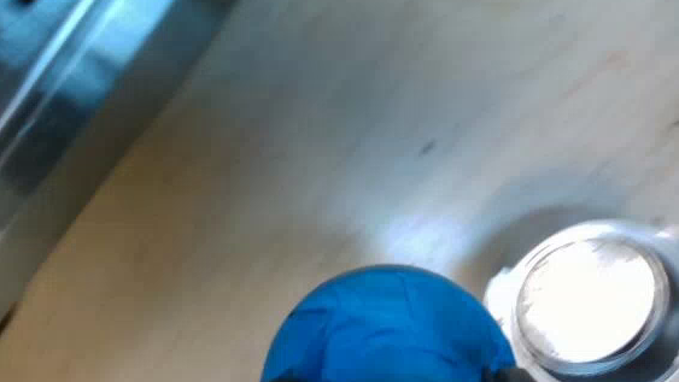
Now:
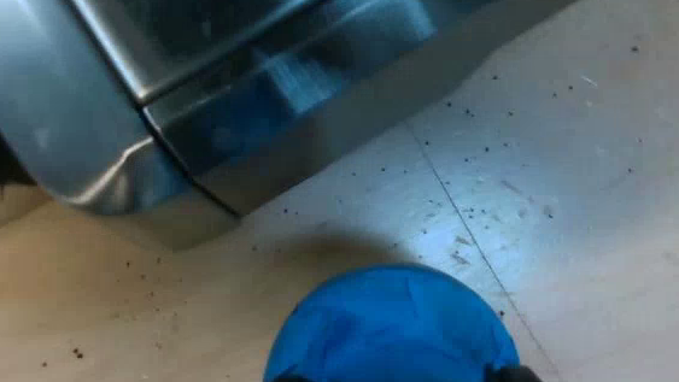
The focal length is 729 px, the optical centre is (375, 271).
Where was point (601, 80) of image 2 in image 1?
[120, 298]
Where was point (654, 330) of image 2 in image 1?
out of view
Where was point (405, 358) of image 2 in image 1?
moved
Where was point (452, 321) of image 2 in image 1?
moved
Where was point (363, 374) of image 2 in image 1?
moved
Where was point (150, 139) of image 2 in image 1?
out of view
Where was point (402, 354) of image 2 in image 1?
moved
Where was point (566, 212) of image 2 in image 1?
out of view
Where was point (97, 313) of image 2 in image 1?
out of view
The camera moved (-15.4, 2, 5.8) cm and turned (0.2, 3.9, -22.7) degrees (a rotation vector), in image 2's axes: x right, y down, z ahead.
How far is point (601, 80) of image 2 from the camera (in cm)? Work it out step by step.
Same point in image 1: (120, 298)
Lens distortion: small
Corrected for the turn = (120, 298) rotated by (-0.2, -3.9, 22.7) degrees = (73, 188)
Shift in x = 73 - 601 = -528 px
Pixels from centre = 73 - 375 = -302 px
Depth = (focal length × move right - pixels from centre × move ahead) / shift = (729 × (-15.4) - (-302) × 5.8) / (-528) = (-11226.6 - (-1751.6)) / (-528) = -9475 / (-528) = 17.9 cm
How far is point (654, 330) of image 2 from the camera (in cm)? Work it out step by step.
Same point in image 1: out of view, so can't triangulate
Estimated depth ≈ 19.1 cm
